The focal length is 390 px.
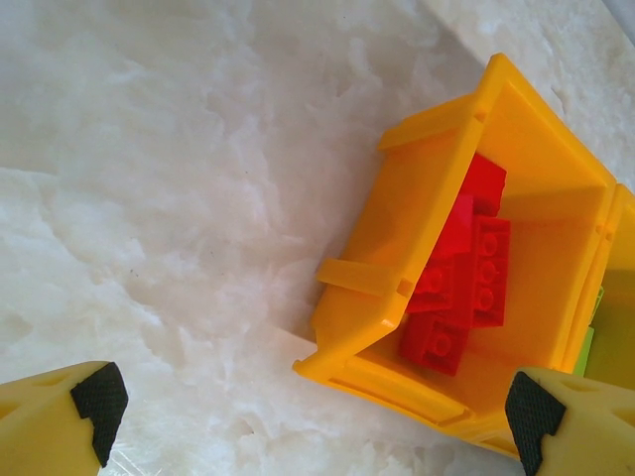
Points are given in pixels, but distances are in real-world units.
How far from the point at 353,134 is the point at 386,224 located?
6.7 centimetres

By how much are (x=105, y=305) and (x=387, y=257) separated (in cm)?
13.8

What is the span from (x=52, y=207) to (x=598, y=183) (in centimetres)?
29.1

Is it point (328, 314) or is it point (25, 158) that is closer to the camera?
point (25, 158)

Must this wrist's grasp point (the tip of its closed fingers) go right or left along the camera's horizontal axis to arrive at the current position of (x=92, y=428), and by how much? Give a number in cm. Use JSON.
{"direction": "left", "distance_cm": 4.8}

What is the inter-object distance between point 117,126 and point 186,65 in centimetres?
4.7

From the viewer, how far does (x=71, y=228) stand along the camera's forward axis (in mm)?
178

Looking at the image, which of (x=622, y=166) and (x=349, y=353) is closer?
(x=349, y=353)

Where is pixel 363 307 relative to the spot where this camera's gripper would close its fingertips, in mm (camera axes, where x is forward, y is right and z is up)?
(84, 23, 4)

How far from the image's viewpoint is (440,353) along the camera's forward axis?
24.2 cm

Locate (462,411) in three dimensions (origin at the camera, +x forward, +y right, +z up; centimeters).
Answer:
(22.4, 8.8, -9.8)

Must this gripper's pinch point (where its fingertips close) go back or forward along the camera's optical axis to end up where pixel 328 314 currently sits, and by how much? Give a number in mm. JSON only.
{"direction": "forward", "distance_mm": 118}

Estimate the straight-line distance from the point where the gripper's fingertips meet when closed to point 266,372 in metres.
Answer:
0.135

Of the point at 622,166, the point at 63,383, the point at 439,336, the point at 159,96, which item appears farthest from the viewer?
the point at 622,166

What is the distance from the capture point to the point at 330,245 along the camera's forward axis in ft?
0.777

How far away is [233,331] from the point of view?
211mm

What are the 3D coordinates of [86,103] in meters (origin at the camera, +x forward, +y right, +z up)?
(0.180, -0.104, 0.064)

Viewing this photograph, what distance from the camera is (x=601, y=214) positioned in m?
0.224

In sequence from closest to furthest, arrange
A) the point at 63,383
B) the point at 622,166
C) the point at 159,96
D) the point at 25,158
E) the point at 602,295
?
the point at 63,383 → the point at 25,158 → the point at 159,96 → the point at 602,295 → the point at 622,166

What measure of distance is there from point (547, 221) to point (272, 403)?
0.202 meters

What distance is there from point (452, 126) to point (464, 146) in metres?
0.016

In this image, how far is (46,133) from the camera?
0.567 ft

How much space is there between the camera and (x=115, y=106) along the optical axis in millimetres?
185

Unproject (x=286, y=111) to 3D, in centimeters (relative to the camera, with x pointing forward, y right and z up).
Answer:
(22.3, -1.4, 7.4)

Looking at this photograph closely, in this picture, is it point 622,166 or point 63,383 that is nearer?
point 63,383

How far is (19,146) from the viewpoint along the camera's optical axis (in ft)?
0.553

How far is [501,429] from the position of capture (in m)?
0.224
